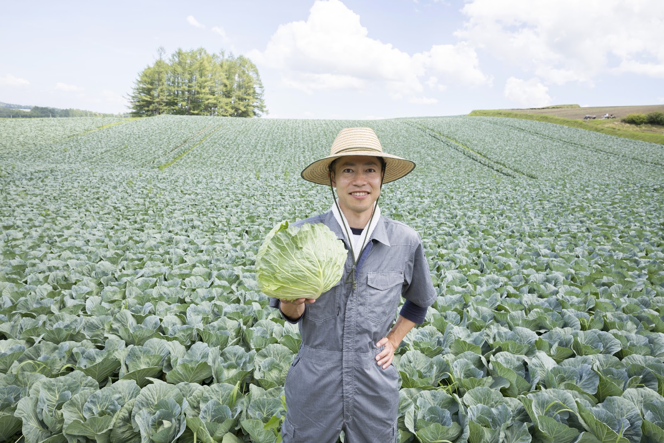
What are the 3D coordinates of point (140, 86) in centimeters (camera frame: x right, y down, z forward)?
(-3577, -2523, 6112)

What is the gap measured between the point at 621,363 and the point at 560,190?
14166 millimetres

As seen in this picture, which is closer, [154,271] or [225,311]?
[225,311]

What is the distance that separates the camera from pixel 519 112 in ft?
175

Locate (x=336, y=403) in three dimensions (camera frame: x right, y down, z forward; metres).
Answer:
(0.02, 0.94, 1.69)

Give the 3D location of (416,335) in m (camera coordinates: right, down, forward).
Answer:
(0.88, 1.18, 3.39)

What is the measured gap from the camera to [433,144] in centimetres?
3136

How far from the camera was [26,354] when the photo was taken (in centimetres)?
298

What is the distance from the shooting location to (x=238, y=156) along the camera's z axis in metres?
26.2

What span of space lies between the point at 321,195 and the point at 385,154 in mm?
11757

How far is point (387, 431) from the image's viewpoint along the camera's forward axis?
1.79 meters

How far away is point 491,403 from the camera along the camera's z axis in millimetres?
2451

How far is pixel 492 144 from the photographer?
30.0 meters

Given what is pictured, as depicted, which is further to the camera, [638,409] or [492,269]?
[492,269]

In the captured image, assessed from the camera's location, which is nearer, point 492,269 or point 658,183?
point 492,269

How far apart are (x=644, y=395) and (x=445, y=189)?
44.0 feet

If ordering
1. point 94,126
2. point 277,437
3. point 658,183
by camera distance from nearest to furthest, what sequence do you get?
point 277,437 < point 658,183 < point 94,126

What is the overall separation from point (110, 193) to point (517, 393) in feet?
44.3

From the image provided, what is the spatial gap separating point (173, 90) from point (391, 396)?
70.9 metres

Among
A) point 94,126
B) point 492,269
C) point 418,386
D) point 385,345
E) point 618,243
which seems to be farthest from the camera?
point 94,126

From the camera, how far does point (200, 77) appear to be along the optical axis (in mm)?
61156

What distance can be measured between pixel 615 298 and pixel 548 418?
3.30m

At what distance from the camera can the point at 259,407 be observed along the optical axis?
2.47 metres
